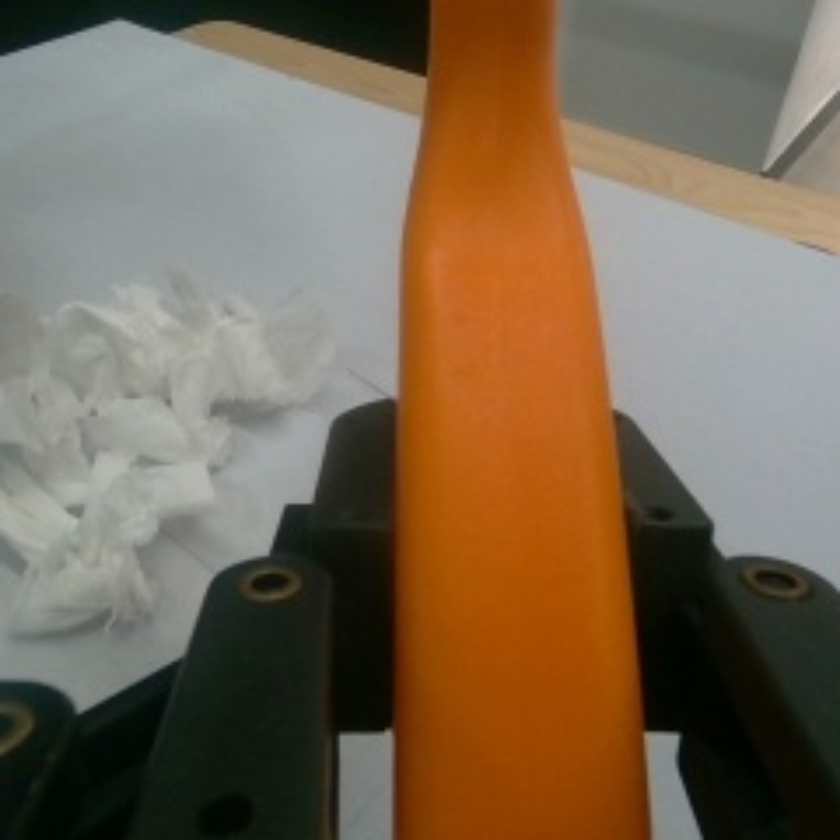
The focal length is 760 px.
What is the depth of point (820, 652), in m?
0.06
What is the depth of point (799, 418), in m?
0.28
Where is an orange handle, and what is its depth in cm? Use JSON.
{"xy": [519, 764], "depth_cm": 6.5}
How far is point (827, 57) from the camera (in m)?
1.66
